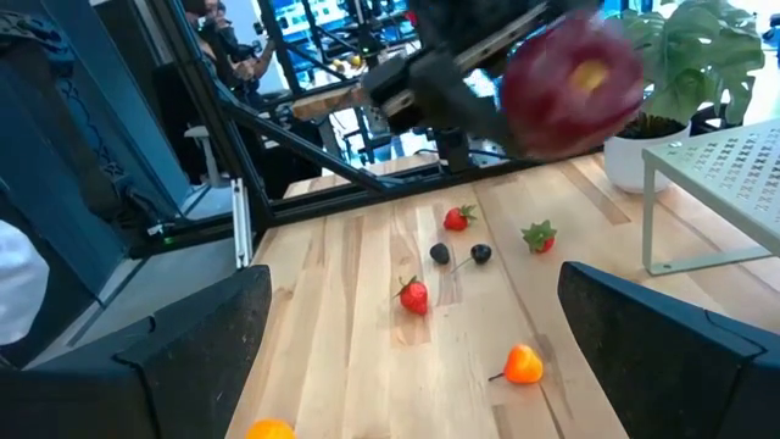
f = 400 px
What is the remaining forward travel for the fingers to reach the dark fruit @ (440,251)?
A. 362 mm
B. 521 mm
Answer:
A
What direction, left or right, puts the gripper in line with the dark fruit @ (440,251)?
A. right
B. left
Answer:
A
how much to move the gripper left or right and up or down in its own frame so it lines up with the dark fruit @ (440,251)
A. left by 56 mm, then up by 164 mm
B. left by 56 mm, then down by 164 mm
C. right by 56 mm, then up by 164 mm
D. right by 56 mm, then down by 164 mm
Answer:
D
